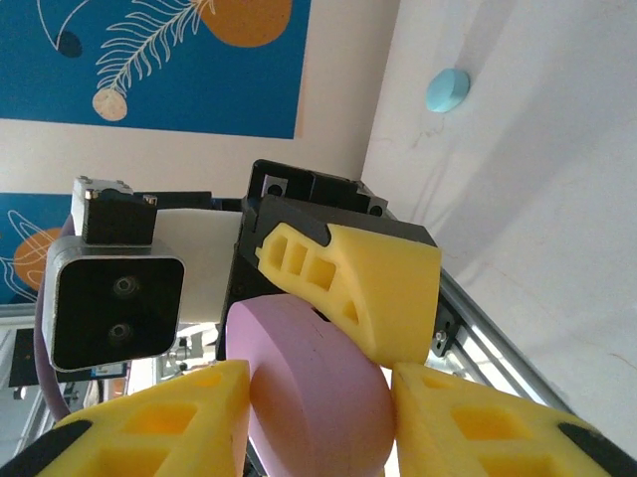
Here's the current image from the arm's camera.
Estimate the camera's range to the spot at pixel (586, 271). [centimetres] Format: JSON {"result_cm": 32.2}
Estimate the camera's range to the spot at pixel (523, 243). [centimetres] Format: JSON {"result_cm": 38.4}
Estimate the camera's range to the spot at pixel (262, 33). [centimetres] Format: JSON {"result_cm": 62.2}
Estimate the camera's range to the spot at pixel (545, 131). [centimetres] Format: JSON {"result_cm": 35.9}
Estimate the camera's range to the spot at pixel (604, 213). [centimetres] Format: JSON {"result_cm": 30.8}
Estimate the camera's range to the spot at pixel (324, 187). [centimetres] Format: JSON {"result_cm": 16.2}
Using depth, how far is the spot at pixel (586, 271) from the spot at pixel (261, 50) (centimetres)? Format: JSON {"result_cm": 55.6}
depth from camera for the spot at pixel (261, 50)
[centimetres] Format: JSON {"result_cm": 63.5}
